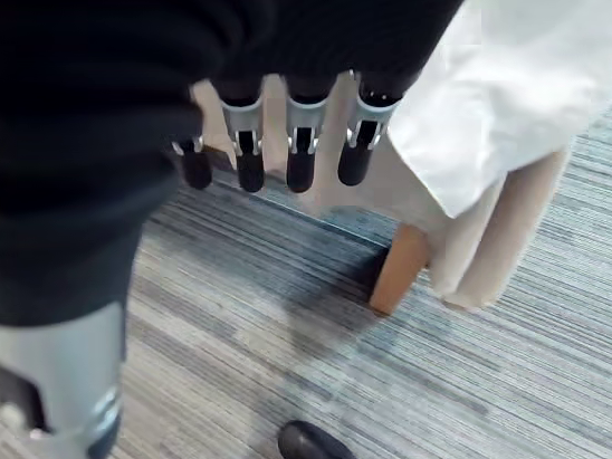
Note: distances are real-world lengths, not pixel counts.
Q: Please determine how far apart the point at column 309, row 231 and the point at column 352, row 256 are. A rough figure will do.
A: 9 centimeters
Q: Looking at this photo, is the point at column 113, row 284 farther from the camera than the point at column 352, row 256? Write 1 for yes and 0 for no.
A: 0
Q: Along the viewing direction, how far away is the point at column 309, row 231? A rough figure will do.
A: 65 centimeters
Q: Which of the two, the point at column 599, row 3 or the point at column 295, row 208, is further from the camera?
A: the point at column 295, row 208
Q: How long would a straight line from the point at column 371, row 433 to the point at column 295, row 208 be? A rough figure will do.
A: 40 centimeters
Q: Camera distance of the point at column 371, row 433? A rough figure will do.
A: 50 centimeters
Q: Give me the range from the camera to the point at column 132, row 380. A rough figure will do.
A: 58 centimeters
Q: Estimate the true distance between the point at column 113, row 284 and the point at column 132, row 380. A rough figure will do.
A: 63 centimeters
